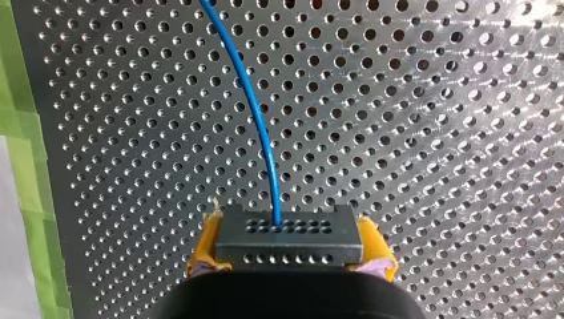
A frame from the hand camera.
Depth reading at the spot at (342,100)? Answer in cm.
31.6cm
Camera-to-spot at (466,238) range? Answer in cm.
34.4cm
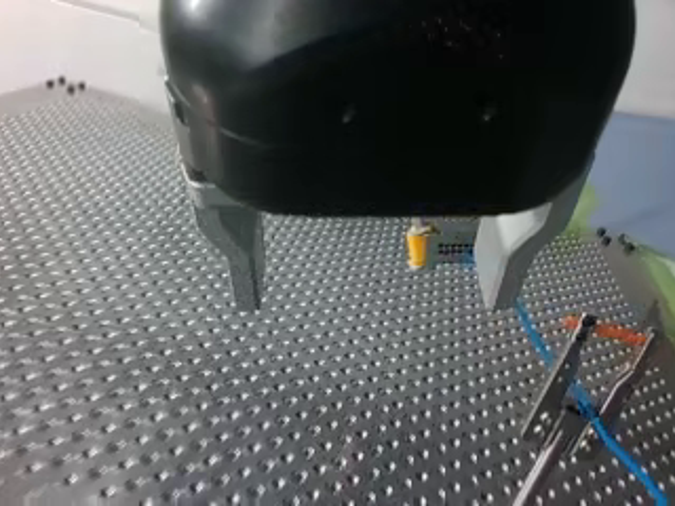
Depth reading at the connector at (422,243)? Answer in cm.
41.1cm
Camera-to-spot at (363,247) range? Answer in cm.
64.9cm
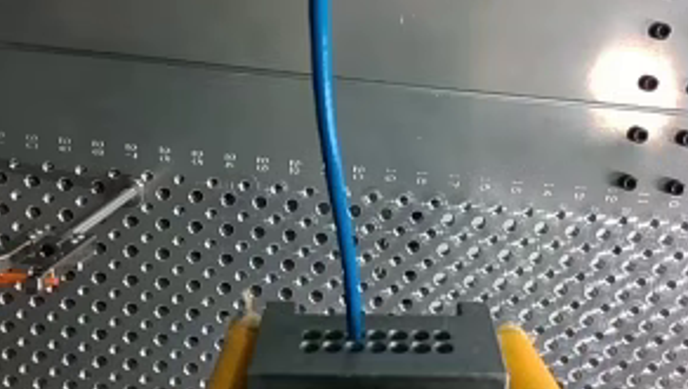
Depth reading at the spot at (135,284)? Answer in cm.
46.7cm
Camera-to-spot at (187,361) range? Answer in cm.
47.6cm
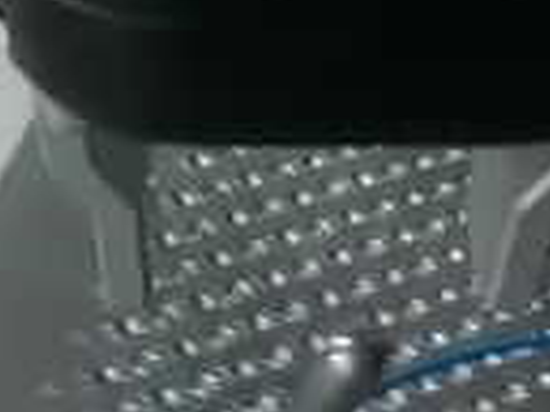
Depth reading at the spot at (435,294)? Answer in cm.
41.0cm
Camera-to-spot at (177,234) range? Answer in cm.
39.7cm
